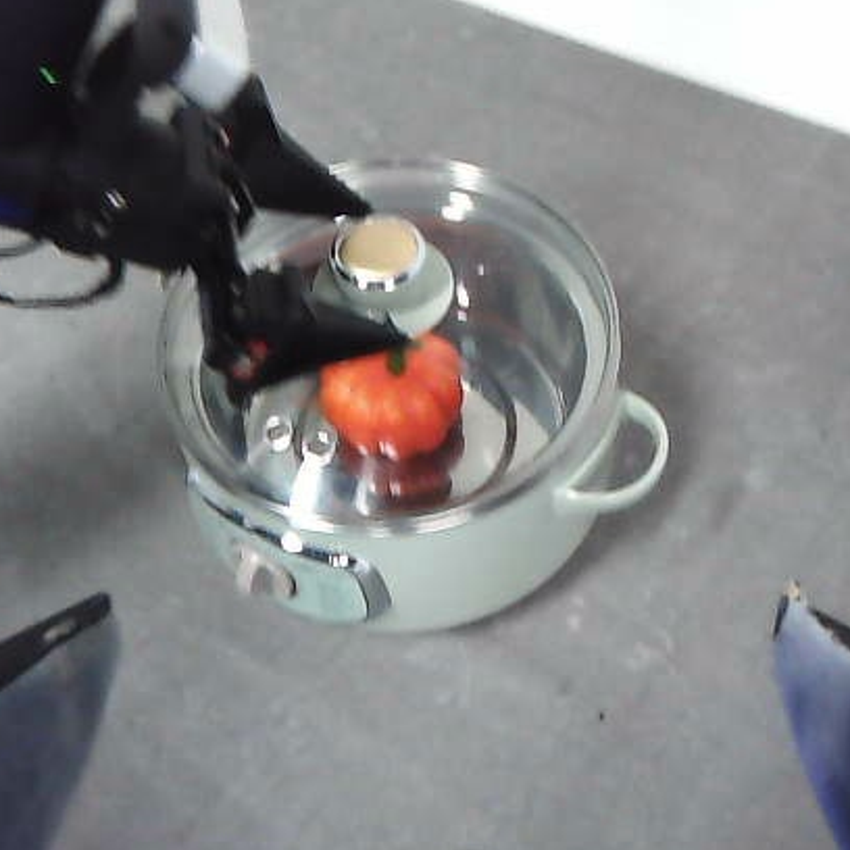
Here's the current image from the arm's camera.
How far forward of the tool tip is the pot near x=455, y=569, along the tool axis? Roughly is fine. Reply in plain English.
About 11 inches along the axis.
pointing line of jaws within 1.6 inches of the pumpkin
No.
Distance the end effector must still advance to draw even with the pumpkin? Roughly is fine. Reply in plain English.
14 inches ahead.
